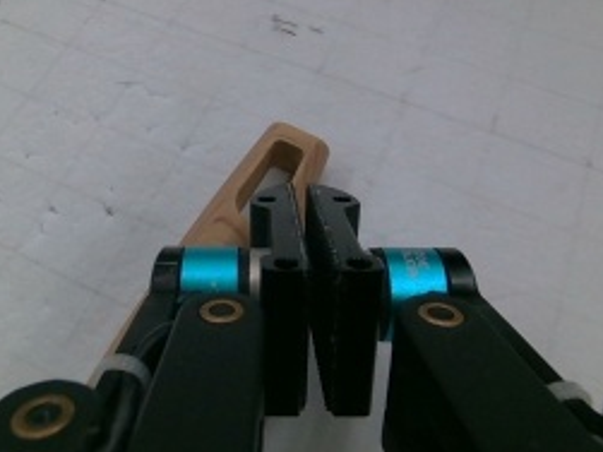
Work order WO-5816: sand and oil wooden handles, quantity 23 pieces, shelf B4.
Can you tell how far point [397, 313] is from the camera? Reply in plain English. The depth is 7.1 cm.
Could you estimate how far the tan wooden tag at [287, 155] is from the camera? Reply in plain English. I'd estimate 11.7 cm.
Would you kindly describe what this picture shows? A black gripper with bright blue bands is positioned over a tan wooden piece with a slot, lying on a pale surface marked with faint lines.
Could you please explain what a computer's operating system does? An operating system manages a computer's hardware and lets other programs run on it.
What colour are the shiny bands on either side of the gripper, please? The shiny bands are bright blue.
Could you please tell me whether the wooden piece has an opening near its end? Yes, the wooden piece has a slot-like opening near its end.
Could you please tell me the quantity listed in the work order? 23 pieces
